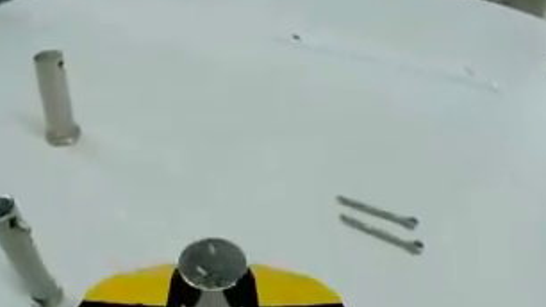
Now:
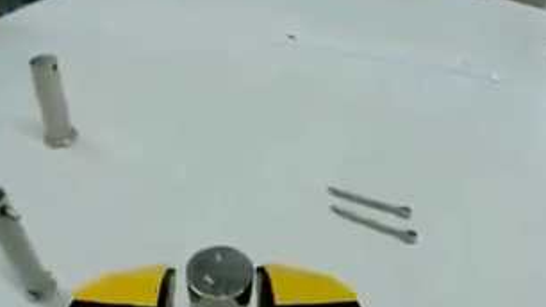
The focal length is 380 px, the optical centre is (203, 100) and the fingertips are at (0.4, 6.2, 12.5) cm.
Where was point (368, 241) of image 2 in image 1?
[376, 251]
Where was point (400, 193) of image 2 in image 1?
[406, 202]
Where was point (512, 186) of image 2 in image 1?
[513, 198]
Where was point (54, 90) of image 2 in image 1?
[58, 87]
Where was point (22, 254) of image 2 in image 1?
[29, 264]
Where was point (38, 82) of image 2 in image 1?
[42, 79]
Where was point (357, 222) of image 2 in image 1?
[366, 231]
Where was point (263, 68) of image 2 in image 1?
[268, 69]
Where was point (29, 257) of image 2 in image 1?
[36, 267]
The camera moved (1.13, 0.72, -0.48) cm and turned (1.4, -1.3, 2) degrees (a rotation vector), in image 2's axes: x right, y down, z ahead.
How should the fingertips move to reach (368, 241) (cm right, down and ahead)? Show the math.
Match in image 1: (376, 251)
Lens distortion: too large to triangulate
Depth ≈ 17.7 cm
Right of the camera ≈ 8.7 cm
Down from the camera ≈ 7.4 cm
From the fingertips = (right, down, depth) - fingertips = (8.7, 7.4, 17.7) - (0.4, 6.2, 12.5) = (8.3, 1.2, 5.2) cm
Would closing now pinch that exact spot? no
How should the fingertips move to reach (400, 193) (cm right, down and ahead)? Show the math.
Match in image 1: (406, 202)
Lens distortion: too large to triangulate
Depth ≈ 20.5 cm
Right of the camera ≈ 12.1 cm
Down from the camera ≈ 5.7 cm
From the fingertips = (right, down, depth) - fingertips = (12.1, 5.7, 20.5) - (0.4, 6.2, 12.5) = (11.7, -0.5, 8.0) cm
Would closing now pinch that exact spot? no
